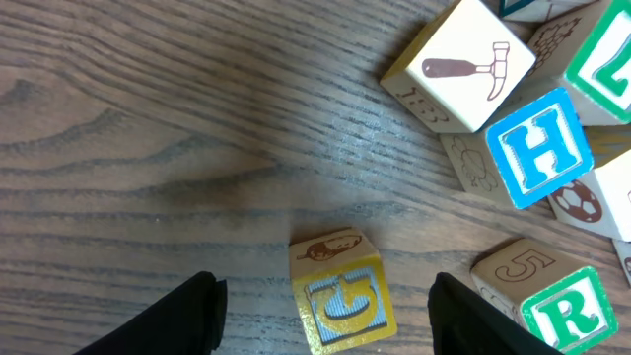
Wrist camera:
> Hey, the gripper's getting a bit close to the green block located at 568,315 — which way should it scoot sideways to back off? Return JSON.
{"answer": "left"}
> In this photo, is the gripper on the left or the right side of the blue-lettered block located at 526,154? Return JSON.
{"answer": "left"}
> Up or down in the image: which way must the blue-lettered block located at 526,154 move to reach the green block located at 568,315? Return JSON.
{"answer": "down"}
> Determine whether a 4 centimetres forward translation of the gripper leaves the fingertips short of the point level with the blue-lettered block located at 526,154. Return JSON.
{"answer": false}
